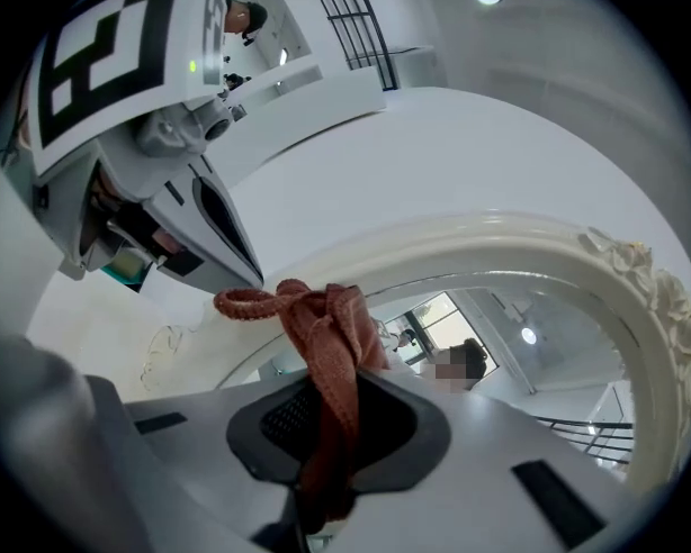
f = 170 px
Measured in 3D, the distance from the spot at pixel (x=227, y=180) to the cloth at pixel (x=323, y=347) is 102.4 centimetres.
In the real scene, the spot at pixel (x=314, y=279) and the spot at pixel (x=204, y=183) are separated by 10.7 centimetres, point to point.
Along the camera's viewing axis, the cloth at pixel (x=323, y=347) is 8.7 centimetres out.
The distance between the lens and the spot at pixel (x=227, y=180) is 71.5 centimetres.
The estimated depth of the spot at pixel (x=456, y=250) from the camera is 11.1 centimetres.
